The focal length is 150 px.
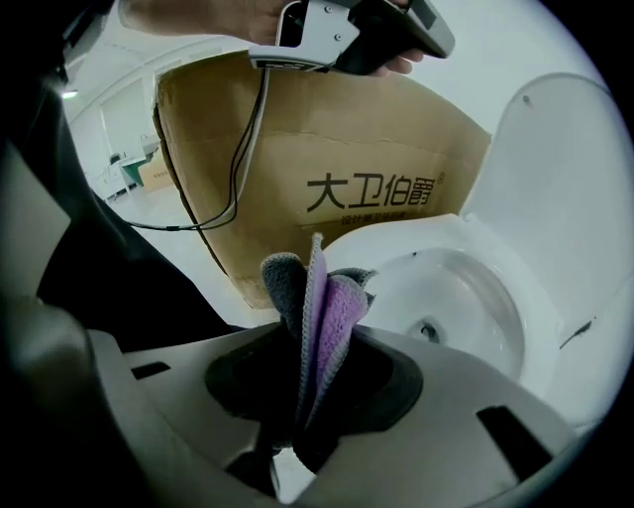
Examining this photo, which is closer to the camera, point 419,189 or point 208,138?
point 208,138

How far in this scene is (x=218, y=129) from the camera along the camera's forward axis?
0.158 metres

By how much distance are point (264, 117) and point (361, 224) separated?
11.12 inches

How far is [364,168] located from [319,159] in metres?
0.089

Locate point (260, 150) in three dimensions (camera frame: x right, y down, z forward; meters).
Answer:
(-0.088, -0.154, 0.194)

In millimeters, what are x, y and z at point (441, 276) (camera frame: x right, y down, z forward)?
(289, 59, 288)

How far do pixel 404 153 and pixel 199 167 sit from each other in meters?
0.380

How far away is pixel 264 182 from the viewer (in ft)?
0.748

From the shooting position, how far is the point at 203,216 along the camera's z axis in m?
0.239

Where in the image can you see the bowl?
[475, 299]

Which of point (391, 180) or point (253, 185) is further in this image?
point (391, 180)

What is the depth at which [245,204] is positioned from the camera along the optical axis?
0.243m

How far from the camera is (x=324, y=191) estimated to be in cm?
26.8

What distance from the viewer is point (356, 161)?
0.795ft

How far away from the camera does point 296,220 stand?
29.4cm

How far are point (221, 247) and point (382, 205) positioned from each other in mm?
375

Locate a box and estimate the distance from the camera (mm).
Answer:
(327, 140), 209 mm

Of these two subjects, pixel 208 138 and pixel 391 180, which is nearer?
pixel 208 138

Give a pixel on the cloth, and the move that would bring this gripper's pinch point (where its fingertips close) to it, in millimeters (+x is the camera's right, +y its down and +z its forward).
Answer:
(332,313), offset (15, -18, -25)

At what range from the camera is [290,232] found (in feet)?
1.013
